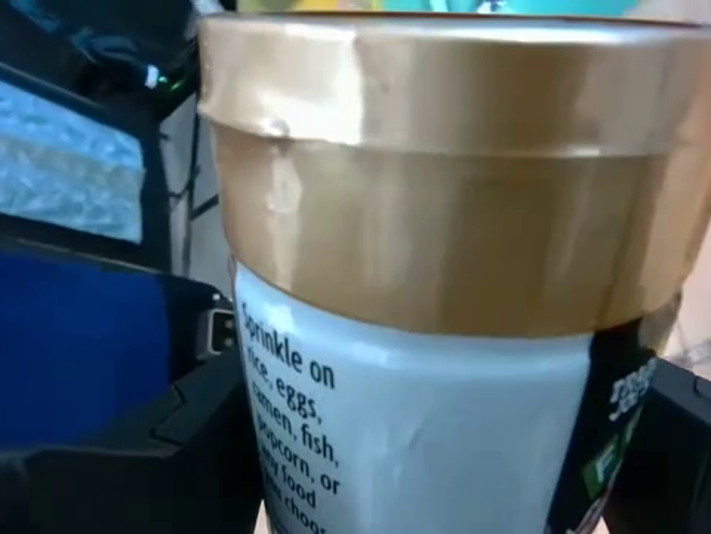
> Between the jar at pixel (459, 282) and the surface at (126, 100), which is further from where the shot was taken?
Of the surface at (126, 100) and the jar at pixel (459, 282), the one with the larger depth is the surface at (126, 100).
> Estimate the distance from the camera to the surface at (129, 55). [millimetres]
From the viewpoint of this photo, the surface at (129, 55) is 726 millimetres away.
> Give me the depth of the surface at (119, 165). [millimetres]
The range from the camera to the surface at (119, 165) is 2493 millimetres.
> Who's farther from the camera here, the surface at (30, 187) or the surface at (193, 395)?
Between the surface at (30, 187) and the surface at (193, 395), the greater distance from the camera belongs to the surface at (30, 187).
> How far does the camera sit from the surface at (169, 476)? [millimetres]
The surface at (169, 476) appears at a camera distance of 56 millimetres.
